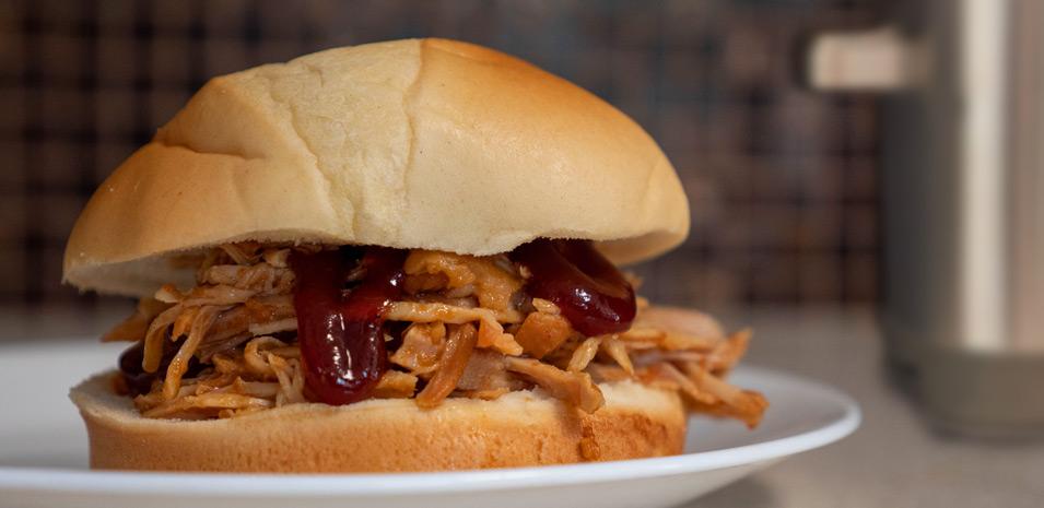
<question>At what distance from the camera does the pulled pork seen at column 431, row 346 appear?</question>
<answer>32.0 cm</answer>
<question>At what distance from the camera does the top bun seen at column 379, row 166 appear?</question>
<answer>31.3 cm</answer>
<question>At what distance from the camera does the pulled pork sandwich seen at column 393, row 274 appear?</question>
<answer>32.4 cm</answer>
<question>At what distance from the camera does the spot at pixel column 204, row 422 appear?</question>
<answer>31.9 cm</answer>
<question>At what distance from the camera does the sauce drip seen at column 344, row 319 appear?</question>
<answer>31.7 cm</answer>
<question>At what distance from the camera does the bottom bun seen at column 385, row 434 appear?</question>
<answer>31.3 cm</answer>
